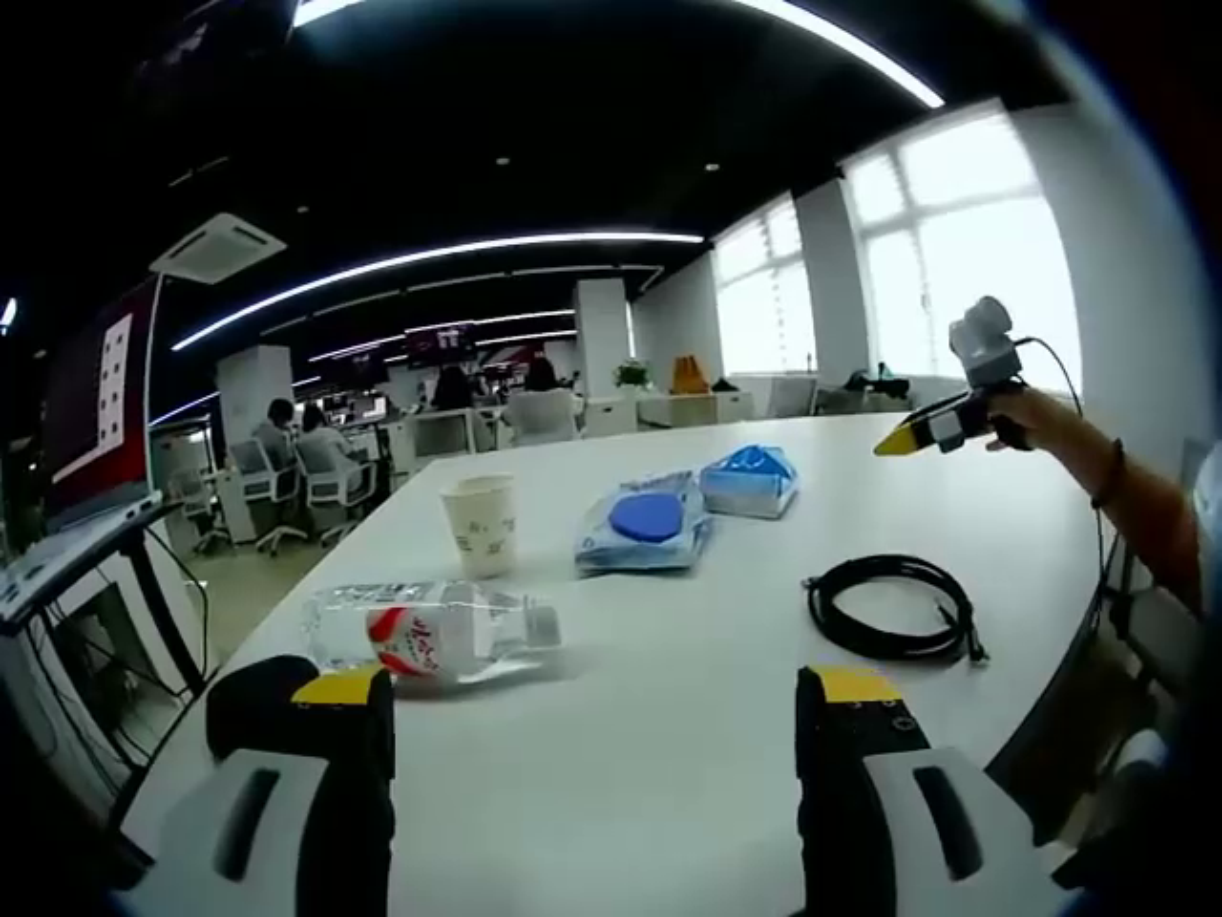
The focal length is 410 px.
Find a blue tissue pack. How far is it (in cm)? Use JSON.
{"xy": [646, 526], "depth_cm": 40.6}
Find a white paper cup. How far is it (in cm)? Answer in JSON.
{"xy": [482, 511], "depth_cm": 34.2}
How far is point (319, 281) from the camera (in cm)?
332.5
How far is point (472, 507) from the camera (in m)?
0.339
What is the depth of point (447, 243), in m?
3.517
